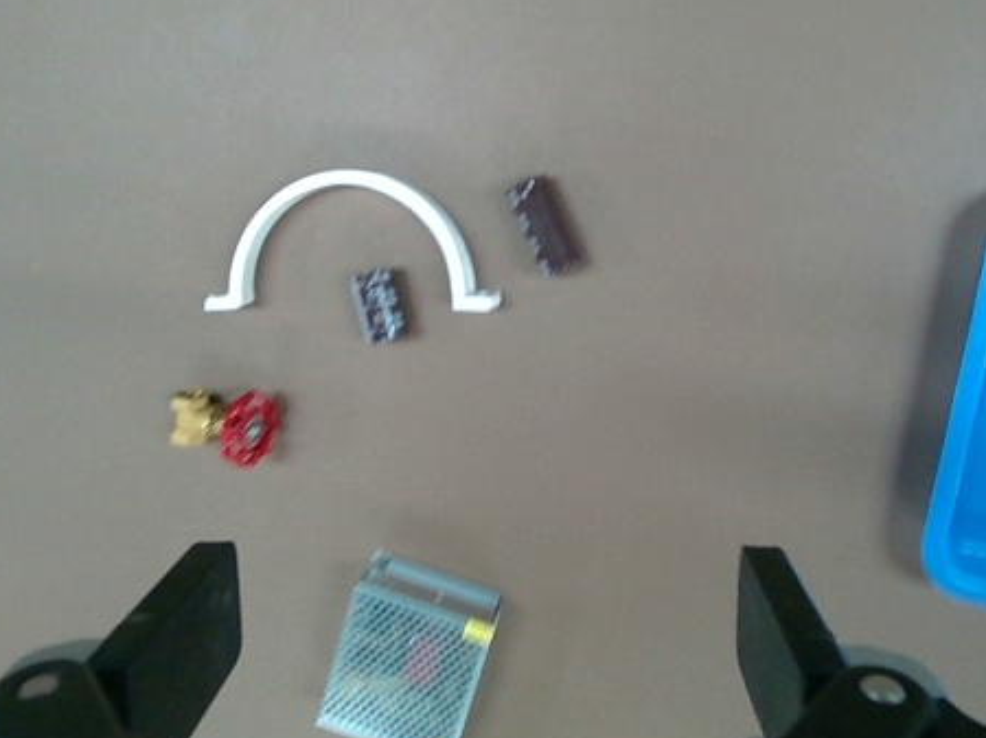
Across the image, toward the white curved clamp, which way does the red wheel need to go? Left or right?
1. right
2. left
1
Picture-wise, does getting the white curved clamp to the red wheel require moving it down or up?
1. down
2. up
1
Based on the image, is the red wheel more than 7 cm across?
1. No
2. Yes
1
